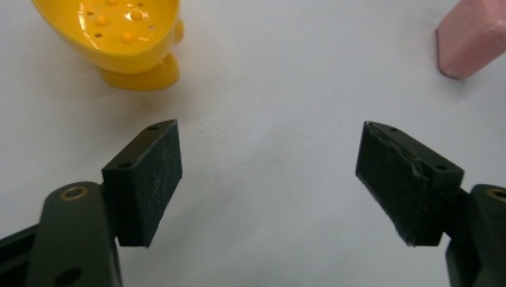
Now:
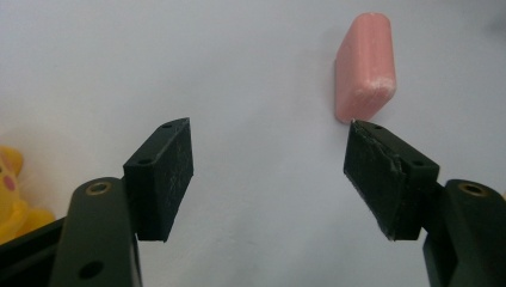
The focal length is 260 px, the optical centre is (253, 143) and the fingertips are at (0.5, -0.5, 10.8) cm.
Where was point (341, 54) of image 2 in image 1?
[453, 16]
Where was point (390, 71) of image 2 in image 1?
out of view
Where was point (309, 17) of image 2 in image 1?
out of view
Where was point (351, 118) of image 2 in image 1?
[461, 68]
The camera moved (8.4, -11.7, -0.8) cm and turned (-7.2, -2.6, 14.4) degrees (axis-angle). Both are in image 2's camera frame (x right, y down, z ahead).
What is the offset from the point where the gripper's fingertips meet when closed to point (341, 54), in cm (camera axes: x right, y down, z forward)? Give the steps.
In image 1: (453, 16)
Lens distortion: small
With the camera's turn undone = (453, 16) rotated by (7.2, 2.6, -14.4) degrees = (444, -88)
Parallax in y = -88 - 54 = -142 px
Pixels from centre = -88 - 143 = -231 px
Depth = (focal length * move down - pixels from centre * move ahead) / parallax = (260 * (-11.7) - (-231) * (-0.8)) / (-142) = (-3042 - 184.8) / (-142) = -3226.8 / (-142) = 22.7 cm
Right of the camera = (x - centre x) * depth / focal length = (341 - 253) * 22.7 / 260 = 7.7 cm
Down from the camera = (y - centre y) * depth / focal length = (54 - 143) * 22.7 / 260 = -7.8 cm
From the fingertips = (right, down, depth) - fingertips = (7.7, -7.8, 22.7) - (0.5, -0.5, 10.8) = (7.2, -7.3, 11.9) cm
Is that point where the fingertips would close? no
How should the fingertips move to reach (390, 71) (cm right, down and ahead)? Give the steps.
In image 1: out of view, so can't triangulate
Depth ~ 18.2 cm
Right of the camera = (x - centre x) * depth / focal length = (390 - 253) * 18.2 / 260 = 9.6 cm
Down from the camera = (y - centre y) * depth / focal length = (71 - 143) * 18.2 / 260 = -5.0 cm
From the fingertips = (right, down, depth) - fingertips = (9.6, -5.0, 18.2) - (0.5, -0.5, 10.8) = (9.1, -4.5, 7.4) cm
Is that point where the fingertips would close? no
